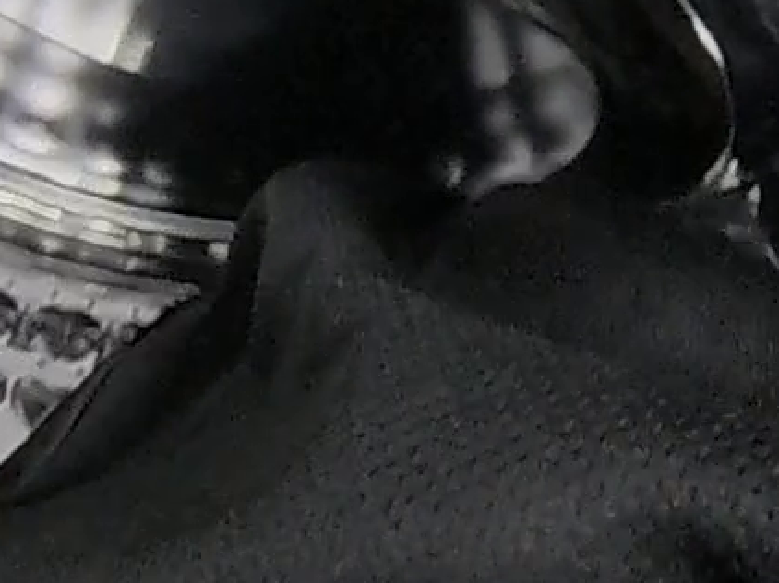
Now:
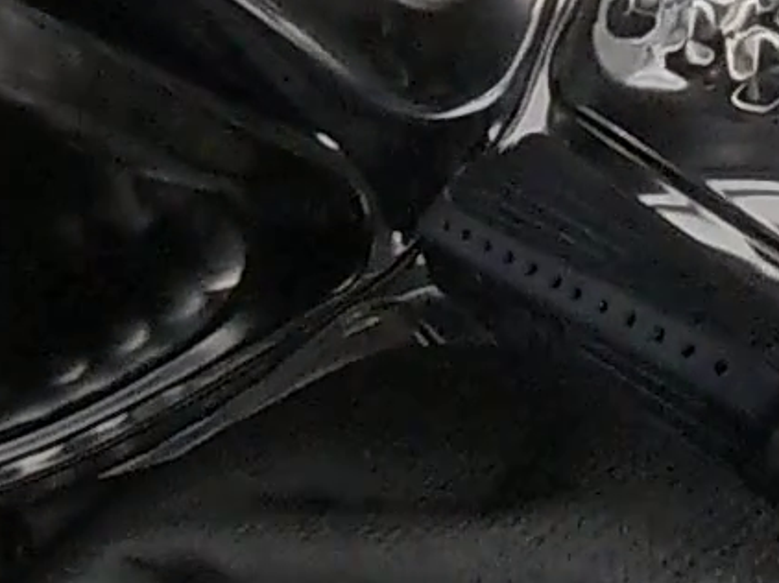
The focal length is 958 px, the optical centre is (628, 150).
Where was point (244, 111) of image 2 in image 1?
out of view
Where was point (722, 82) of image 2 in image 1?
out of view
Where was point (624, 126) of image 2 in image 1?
out of view
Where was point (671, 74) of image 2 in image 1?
out of view
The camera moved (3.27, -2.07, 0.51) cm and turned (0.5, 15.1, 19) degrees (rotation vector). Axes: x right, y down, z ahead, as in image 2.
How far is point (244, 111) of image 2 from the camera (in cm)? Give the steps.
In image 1: out of view, so can't triangulate
Depth by eye ~ 27.7 cm
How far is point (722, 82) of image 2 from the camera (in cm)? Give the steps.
In image 1: out of view, so can't triangulate
Depth by eye ~ 31.0 cm
